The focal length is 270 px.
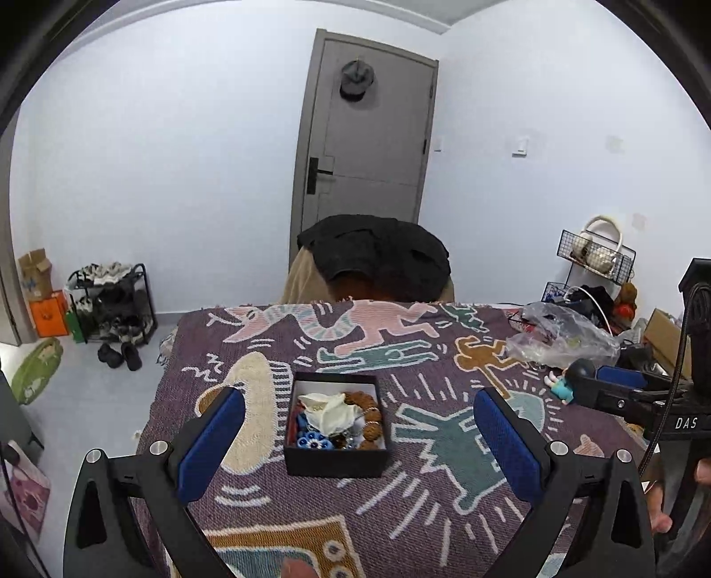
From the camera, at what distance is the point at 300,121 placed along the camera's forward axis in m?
1.33

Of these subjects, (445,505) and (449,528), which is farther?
(445,505)

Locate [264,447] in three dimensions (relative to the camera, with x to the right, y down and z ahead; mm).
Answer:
(-110, 162, 278)

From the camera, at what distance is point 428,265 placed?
82.5cm

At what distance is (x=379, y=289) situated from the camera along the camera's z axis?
0.85 metres

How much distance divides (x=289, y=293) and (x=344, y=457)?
64.4 cm

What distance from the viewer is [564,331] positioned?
0.49 m

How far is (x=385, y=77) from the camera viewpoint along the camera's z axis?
4.267 ft

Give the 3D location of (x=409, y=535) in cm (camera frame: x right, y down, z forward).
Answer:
(5.1, 22.4, 19.8)

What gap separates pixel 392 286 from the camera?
2.711 ft

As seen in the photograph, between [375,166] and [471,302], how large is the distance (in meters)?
1.05

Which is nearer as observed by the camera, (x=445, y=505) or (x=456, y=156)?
(x=445, y=505)

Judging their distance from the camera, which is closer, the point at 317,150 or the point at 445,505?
the point at 445,505

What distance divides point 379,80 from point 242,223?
1293 millimetres

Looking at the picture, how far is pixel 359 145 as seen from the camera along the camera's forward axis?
150.9 centimetres

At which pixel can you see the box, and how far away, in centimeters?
(336, 460), 23.9 centimeters

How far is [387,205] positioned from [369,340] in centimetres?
148.8

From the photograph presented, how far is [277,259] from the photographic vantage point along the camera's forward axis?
1722 mm
